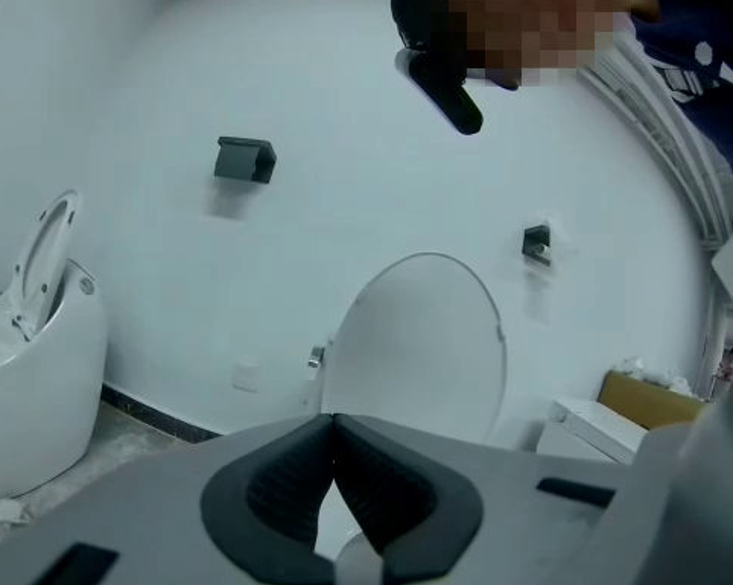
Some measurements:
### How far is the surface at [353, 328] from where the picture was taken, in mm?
It's about 429 millimeters away.

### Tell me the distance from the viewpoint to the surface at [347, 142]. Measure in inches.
The camera is 30.9 inches from the surface at [347, 142].

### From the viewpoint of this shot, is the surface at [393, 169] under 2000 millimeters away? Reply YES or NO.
YES

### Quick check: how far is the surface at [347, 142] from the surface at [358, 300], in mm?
Looks like 673 millimeters.

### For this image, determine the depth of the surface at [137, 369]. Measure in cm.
Maybe 63.9 centimeters.

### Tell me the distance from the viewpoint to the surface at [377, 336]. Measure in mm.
About 435 millimeters from the camera.

